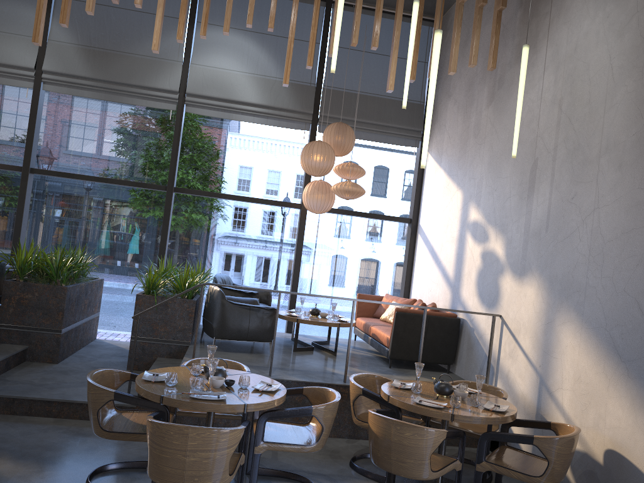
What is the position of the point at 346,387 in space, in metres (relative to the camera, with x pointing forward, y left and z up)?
(5.59, -0.25, -1.46)

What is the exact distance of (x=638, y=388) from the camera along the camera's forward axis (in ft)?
12.6

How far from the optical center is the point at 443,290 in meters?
7.59

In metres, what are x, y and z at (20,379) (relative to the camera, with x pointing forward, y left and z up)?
(5.66, 3.06, -1.40)

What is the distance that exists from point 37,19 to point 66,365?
3764mm

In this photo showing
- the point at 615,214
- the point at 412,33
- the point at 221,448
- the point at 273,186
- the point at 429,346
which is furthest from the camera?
the point at 273,186

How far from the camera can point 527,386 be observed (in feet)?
17.2

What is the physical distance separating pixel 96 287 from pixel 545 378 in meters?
5.98

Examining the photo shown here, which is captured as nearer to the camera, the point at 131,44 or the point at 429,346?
the point at 429,346

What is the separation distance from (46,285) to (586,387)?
225 inches

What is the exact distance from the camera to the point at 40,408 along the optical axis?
5.15 metres

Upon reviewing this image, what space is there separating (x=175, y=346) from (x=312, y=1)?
5.74 metres

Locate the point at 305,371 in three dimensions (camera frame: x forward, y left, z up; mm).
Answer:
(5946, 178, -1391)

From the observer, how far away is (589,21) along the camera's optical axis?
16.3 feet

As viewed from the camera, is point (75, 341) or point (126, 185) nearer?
point (75, 341)

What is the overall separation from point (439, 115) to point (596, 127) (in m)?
4.10

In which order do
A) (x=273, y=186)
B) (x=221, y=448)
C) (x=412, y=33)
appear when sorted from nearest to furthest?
1. (x=221, y=448)
2. (x=412, y=33)
3. (x=273, y=186)

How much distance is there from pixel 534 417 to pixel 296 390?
225cm

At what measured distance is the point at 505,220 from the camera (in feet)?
19.9

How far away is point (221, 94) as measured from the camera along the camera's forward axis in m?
8.55

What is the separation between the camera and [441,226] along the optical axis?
7989 millimetres

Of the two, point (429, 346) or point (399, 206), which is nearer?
point (429, 346)

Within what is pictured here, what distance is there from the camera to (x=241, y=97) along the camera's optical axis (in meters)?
8.59
